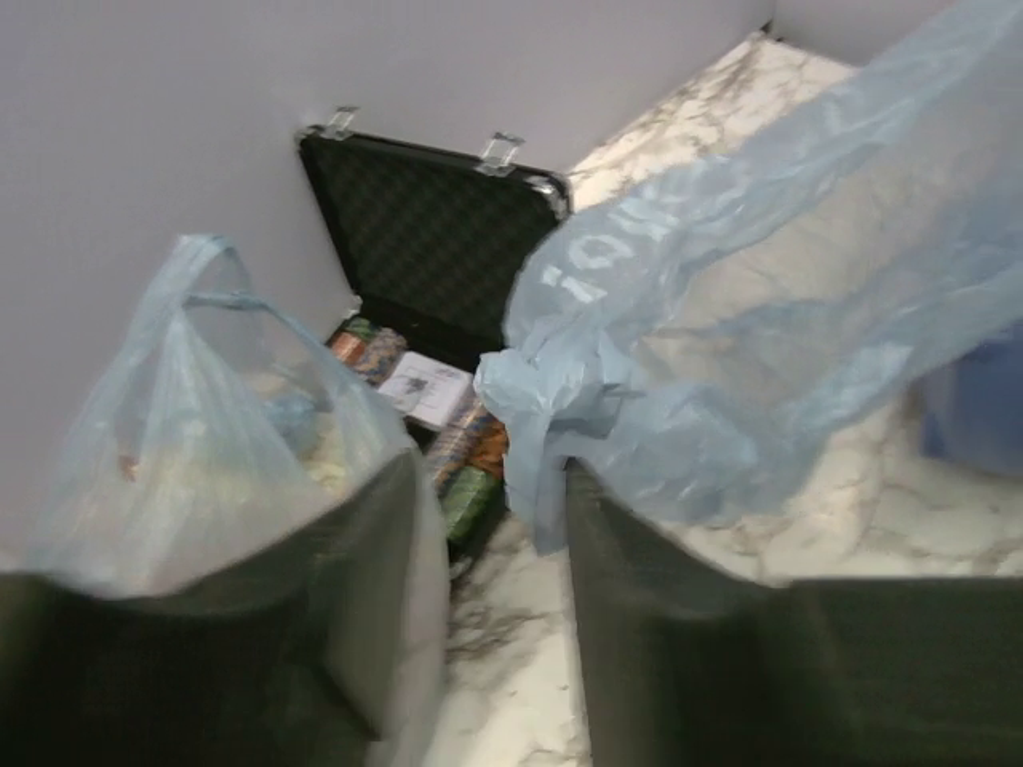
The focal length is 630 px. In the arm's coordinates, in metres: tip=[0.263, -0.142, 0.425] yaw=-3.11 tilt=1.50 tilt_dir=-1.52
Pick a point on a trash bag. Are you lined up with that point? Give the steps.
Trash bag: at (226, 430)
Going straight down, the gripper lands at: (633, 718)
Offset right in the image ≈ -0.161 m
Offset up in the image ≈ 0.089 m
Image right, in the arm's axes = (cos(yaw), sin(yaw)) = (cos(-3.11), sin(-3.11)) = (-1.000, -0.032)
Image up, in the arm's axes = (-sin(yaw), cos(yaw)) = (0.032, -1.000)
Move = offset right × image right + offset up × image up = -0.161 × (-1.000, -0.032) + 0.089 × (0.032, -1.000) = (0.164, -0.084) m
Target = tip + move = (0.263, -0.142) + (0.164, -0.084) = (0.427, -0.226) m
Length of the move = √(0.164² + (-0.084)²) = 0.184 m
Lined up (within 0.02 m)? 0.184 ≥ 0.02, so no
